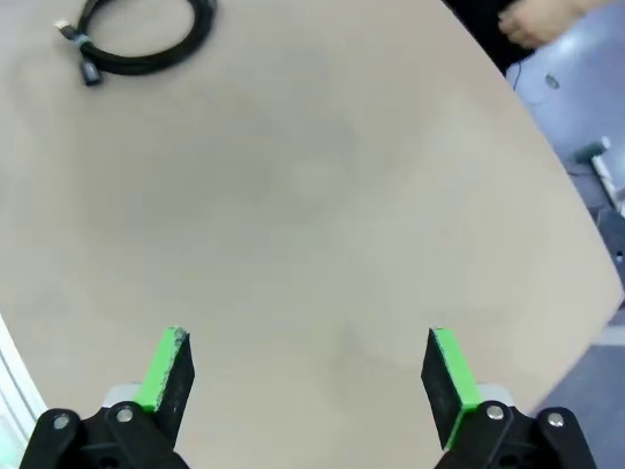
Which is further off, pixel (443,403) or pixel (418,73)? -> Pixel (418,73)
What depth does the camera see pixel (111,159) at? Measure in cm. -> Roughly 35.0 cm
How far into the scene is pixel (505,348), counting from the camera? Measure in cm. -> Roughly 38.0 cm
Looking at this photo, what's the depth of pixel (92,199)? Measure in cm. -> Roughly 34.1 cm
